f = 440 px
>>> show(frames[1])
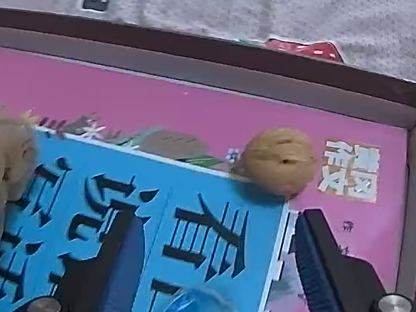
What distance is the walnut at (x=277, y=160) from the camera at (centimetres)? about 19.7 cm
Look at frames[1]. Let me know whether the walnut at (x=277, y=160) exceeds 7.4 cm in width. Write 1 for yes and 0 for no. 0
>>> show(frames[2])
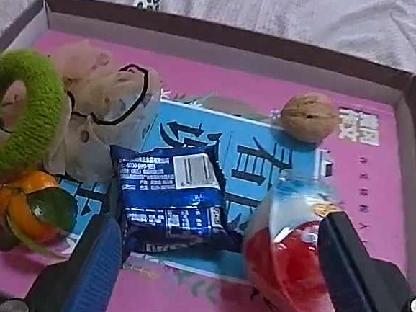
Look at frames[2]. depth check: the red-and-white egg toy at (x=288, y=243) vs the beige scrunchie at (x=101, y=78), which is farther the beige scrunchie
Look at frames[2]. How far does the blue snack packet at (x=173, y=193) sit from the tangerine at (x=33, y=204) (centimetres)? about 7.1 cm
